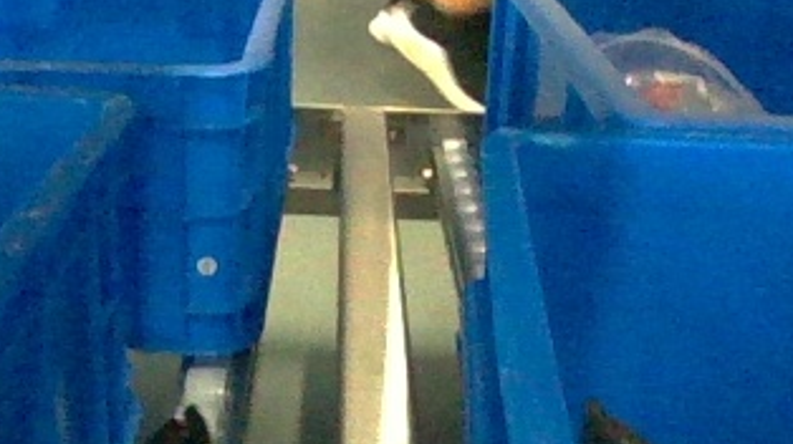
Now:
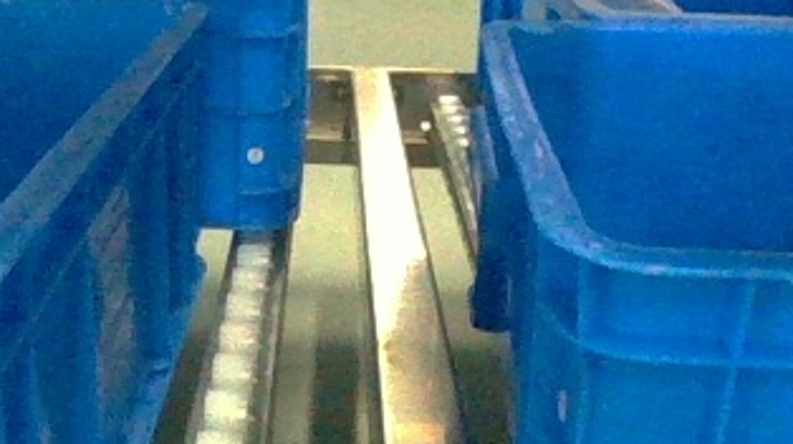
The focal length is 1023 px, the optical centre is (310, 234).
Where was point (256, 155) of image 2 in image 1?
[208, 266]
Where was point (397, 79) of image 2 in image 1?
[395, 119]
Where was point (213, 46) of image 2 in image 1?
[153, 140]
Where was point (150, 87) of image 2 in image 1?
[2, 296]
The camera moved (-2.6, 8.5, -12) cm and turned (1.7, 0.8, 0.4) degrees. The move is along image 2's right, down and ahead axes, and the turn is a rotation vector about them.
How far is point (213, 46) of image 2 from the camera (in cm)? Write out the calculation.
Same point in image 1: (153, 140)
Lens distortion: small
With the camera's turn undone = (153, 140) rotated by (-1.7, -0.8, -0.4) degrees = (138, 172)
Shift in y = 172 - 46 = 126 px
Pixels from centre = 172 - 234 = -62 px
Depth = (focal length × move down - pixels from centre × move ahead) / shift = (1023 × 8.5 - (-62) × (-12)) / 126 = (8695.5 - 744) / 126 = 7951.5 / 126 = 63.1 cm
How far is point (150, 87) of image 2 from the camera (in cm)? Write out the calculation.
Same point in image 1: (2, 296)
Lens distortion: small
With the camera's turn undone = (2, 296) rotated by (-1.7, -0.8, -0.4) degrees = (-14, 329)
Shift in y = 329 - 87 = 242 px
Pixels from centre = 329 - 234 = 95 px
Depth = (focal length × move down - pixels from centre × move ahead) / shift = (1023 × 8.5 - 95 × (-12)) / 242 = (8695.5 - (-1140)) / 242 = 9835.5 / 242 = 40.6 cm
